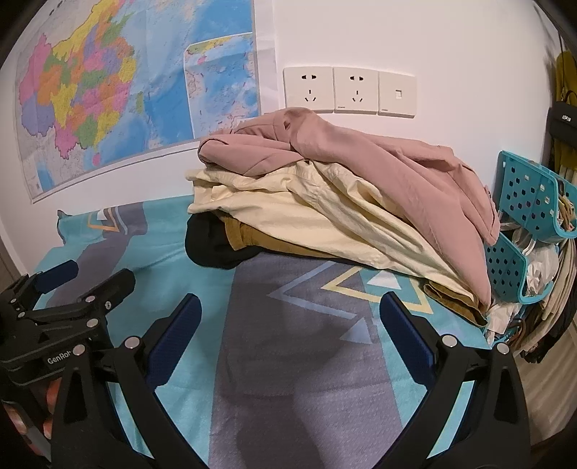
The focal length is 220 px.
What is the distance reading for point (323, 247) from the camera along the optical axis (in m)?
0.27

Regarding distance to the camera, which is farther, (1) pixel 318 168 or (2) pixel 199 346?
(1) pixel 318 168

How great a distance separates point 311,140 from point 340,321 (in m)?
0.21

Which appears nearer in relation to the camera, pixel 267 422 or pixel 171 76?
pixel 267 422

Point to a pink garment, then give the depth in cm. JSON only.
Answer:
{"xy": [378, 162], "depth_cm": 20.5}

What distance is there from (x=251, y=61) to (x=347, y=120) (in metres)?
0.20

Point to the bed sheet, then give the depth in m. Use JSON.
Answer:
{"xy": [317, 378], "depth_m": 0.174}

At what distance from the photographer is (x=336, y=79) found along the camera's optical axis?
12.09 inches

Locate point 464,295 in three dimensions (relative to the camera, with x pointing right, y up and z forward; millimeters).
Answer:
(211, -73, 198)

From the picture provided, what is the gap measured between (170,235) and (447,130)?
0.62 meters

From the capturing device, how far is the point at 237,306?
0.25 meters

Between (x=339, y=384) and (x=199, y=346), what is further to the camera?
(x=199, y=346)

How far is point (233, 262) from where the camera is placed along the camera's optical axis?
296 mm

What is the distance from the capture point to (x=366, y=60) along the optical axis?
28.6 centimetres

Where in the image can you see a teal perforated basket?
[530, 202]

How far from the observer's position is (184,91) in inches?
12.11

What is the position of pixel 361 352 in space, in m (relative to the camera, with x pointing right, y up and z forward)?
(0.072, -0.117, 0.191)

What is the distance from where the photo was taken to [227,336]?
0.712 ft

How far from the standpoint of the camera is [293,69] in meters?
0.30

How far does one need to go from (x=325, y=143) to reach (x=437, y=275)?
0.693ft
